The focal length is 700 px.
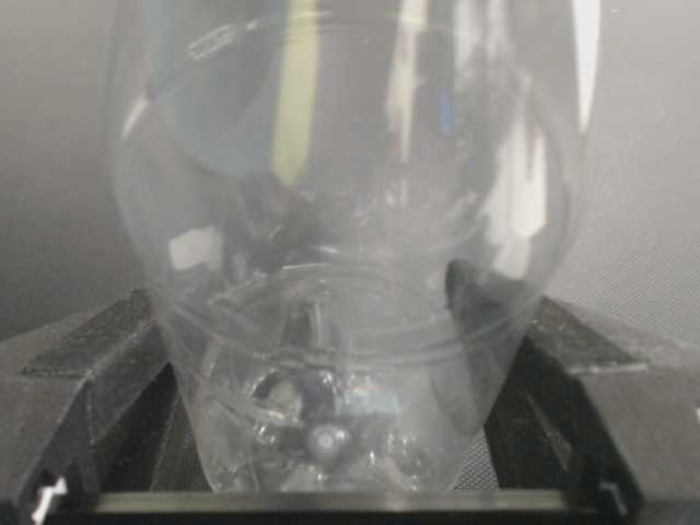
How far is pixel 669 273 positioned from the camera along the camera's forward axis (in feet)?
0.528

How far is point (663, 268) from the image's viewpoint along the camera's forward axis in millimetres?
162

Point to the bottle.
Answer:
[350,242]

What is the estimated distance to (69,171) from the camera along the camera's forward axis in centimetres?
17.4

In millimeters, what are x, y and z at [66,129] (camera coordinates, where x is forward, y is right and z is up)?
(179, -70, 33)

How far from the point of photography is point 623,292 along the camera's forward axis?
161 millimetres

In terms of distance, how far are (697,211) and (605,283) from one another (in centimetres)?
2.9

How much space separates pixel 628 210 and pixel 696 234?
0.016 m

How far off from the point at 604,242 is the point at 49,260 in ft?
0.431

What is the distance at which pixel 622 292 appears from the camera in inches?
6.33

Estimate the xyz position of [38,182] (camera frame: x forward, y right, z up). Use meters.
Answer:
(0.170, -0.073, 0.019)

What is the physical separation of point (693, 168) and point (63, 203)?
0.506ft

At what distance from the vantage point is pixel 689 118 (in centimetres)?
17.5

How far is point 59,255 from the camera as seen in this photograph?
16.2 cm

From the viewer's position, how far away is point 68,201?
0.556ft
